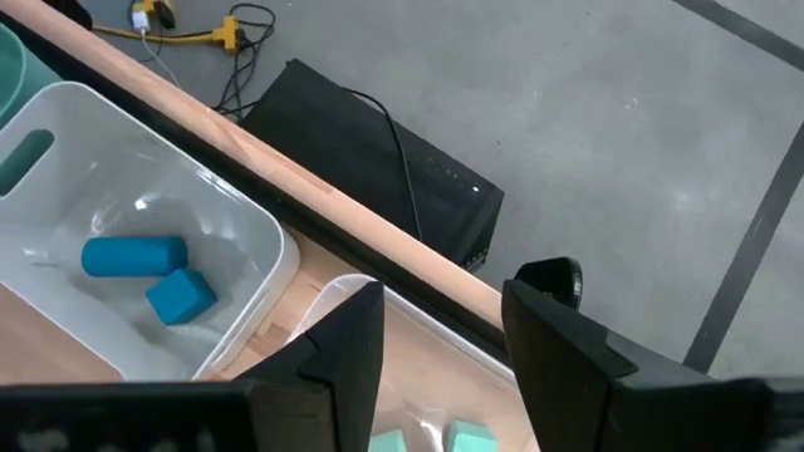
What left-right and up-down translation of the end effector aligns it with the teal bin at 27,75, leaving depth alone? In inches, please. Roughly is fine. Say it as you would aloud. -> Ten inches to the left and two inches up
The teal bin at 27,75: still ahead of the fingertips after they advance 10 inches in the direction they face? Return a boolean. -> False
